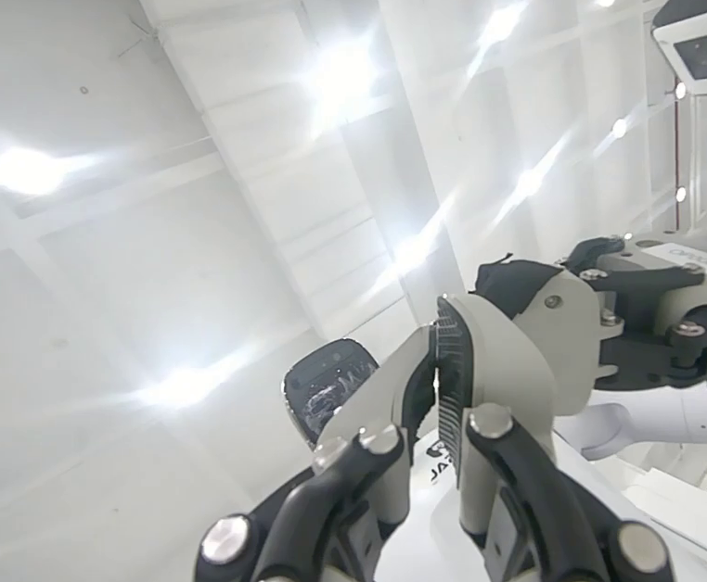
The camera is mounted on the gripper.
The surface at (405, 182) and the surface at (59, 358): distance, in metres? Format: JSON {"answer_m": 3.66}
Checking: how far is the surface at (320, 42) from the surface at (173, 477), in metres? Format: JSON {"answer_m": 4.29}
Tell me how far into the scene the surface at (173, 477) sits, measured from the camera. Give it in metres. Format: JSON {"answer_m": 3.55}
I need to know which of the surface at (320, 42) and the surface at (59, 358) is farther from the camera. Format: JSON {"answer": "surface at (320, 42)"}
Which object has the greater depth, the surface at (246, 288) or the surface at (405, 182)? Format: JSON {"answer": "surface at (405, 182)"}
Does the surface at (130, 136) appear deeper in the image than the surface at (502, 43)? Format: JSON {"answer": false}
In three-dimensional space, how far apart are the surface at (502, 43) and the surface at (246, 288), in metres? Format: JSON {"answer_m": 4.32}
